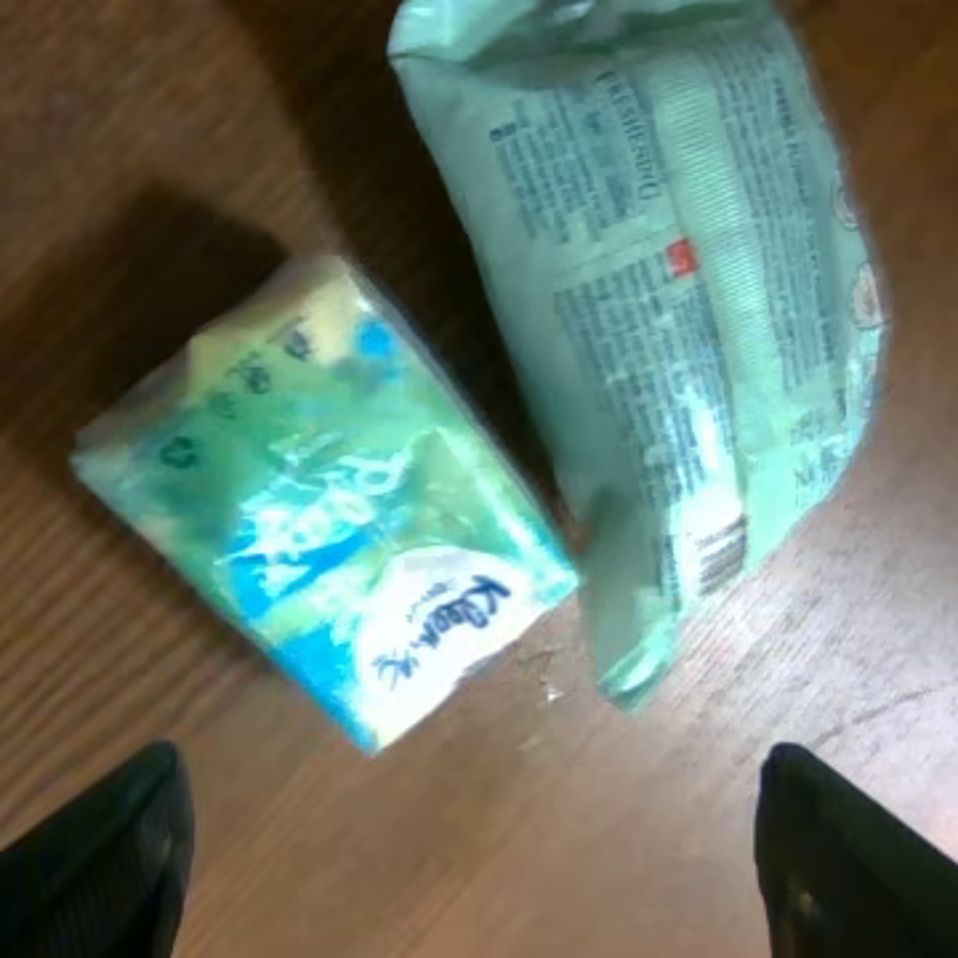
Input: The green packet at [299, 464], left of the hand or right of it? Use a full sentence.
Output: Relative to my fingers, the green packet at [299, 464] is on my left.
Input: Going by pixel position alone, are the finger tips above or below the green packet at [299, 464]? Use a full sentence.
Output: The finger tips appear below the green packet at [299, 464] in the picture.
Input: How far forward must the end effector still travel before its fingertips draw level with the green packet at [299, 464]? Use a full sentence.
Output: The forward distance from the fingertips along the approach axis to the green packet at [299, 464] is 4.3 cm.
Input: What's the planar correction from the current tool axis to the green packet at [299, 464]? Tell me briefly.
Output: Go 2.4 cm left and 2.1 cm up.
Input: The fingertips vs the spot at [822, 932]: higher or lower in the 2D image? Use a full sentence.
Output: The fingertips are higher in the 2D image.
